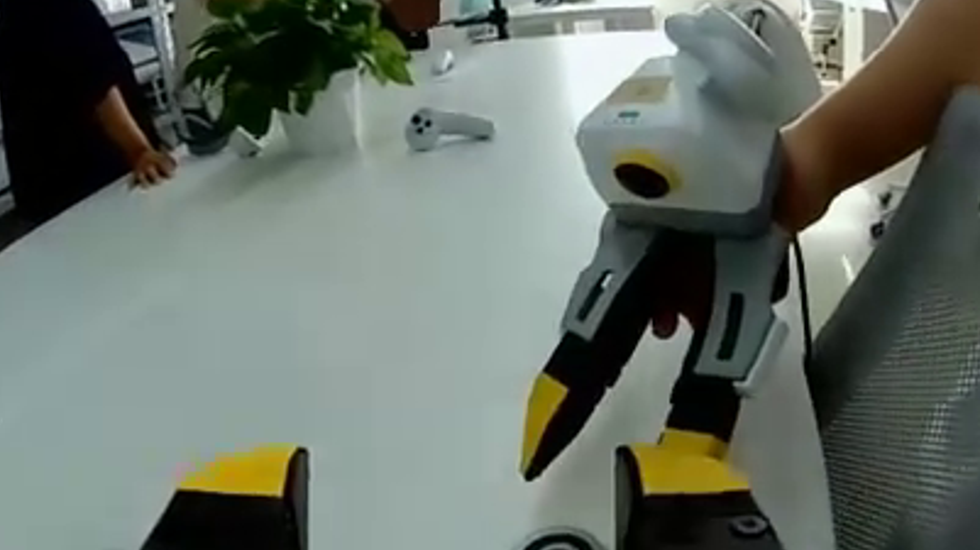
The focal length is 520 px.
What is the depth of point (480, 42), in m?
1.956
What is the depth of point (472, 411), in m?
0.279
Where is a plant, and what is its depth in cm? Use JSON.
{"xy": [270, 55], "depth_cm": 68.9}
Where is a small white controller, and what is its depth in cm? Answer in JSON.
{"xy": [426, 128], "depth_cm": 73.3}
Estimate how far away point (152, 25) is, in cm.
204.8
